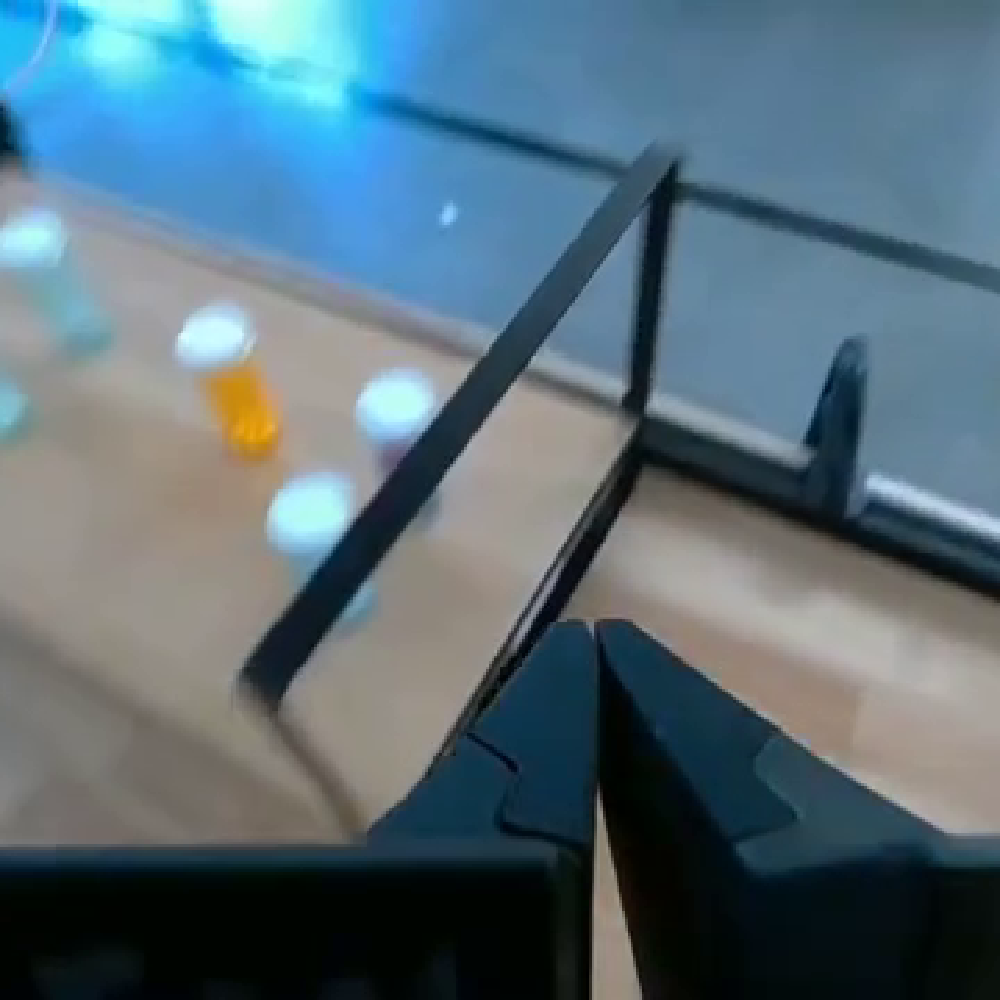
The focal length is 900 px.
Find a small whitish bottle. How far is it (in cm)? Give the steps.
Pixel: (34, 254)
Edges: (16, 214), (79, 356)
Span in the image = √((79 - 16)² + (356 - 214)²) = 155 px
Real span ≈ 6.8 cm
Depth = focal length · real span / span in the image = 900 · 6.8 / 155 = 39.5 cm
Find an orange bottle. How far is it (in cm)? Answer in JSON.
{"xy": [212, 348], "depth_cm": 33.4}
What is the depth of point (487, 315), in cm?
172.8
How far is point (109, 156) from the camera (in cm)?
207.2
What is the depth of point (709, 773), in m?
0.07
